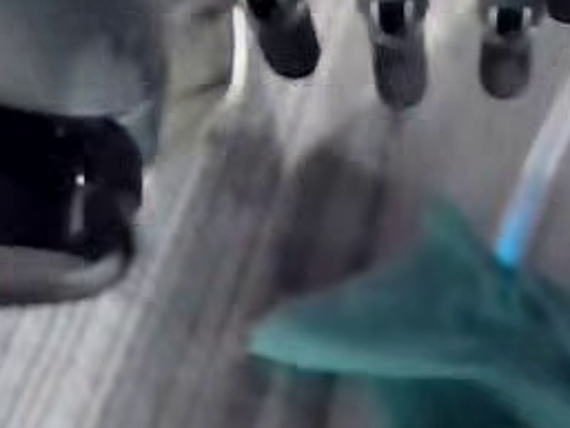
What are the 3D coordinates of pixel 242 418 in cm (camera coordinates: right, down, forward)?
(-2.3, 12.7, 43.8)

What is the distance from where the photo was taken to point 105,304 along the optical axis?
17.13 inches

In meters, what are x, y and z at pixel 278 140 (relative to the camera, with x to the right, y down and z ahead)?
(-0.003, -0.051, 0.488)

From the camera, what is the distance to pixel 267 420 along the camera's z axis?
0.440 metres

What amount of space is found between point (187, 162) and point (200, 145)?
0.015 metres

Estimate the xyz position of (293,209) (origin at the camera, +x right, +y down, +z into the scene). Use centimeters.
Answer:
(0.8, -0.3, 47.9)

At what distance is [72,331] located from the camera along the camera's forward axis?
1.403 ft

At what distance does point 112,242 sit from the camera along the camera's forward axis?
0.629 feet

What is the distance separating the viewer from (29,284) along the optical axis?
203mm

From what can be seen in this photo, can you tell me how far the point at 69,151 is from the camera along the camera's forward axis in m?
0.183

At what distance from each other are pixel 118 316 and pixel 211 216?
81 mm

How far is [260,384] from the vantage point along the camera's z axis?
44.5 cm

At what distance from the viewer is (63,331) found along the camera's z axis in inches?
16.80

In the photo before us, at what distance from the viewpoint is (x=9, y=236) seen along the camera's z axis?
17.8cm
